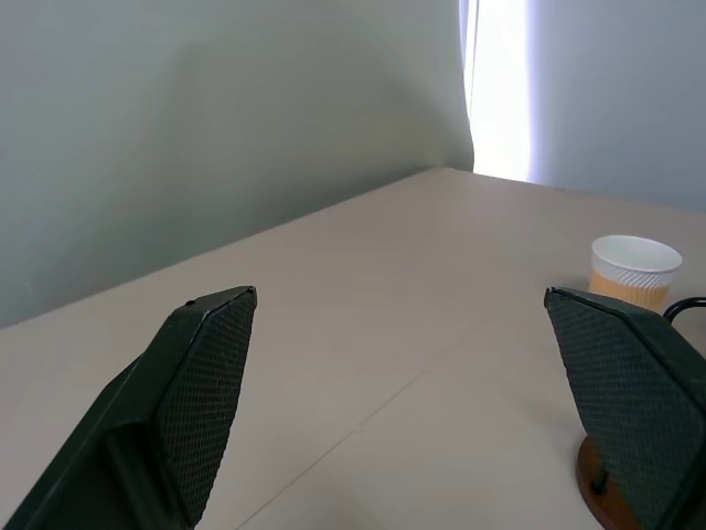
> What is the distance between the spot at pixel [609, 314] and the spot at pixel [127, 394], measured point to point? Measure in cm.
8.1 centimetres
> what is distance of the spot at pixel [609, 314] to the camera
Measure in cm.
7.8 centimetres
> Can you tell how far the spot at pixel [153, 512] is from the camera? Measure in cm.
6.2 centimetres
> What distance is the spot at pixel [653, 458] from the camera at? Measure in cm.
6.7 centimetres
> What is the direct line distance between the spot at pixel [653, 458] and the spot at pixel [667, 446]? Measure in cm.
0.4 centimetres
> Would you say the spot at pixel [183, 499] lies more than 9 centimetres from where the camera is? Write 1 for yes and 0 for no.
0
> Estimate depth: the spot at pixel [682, 403]. Measure in cm.
6.1 centimetres
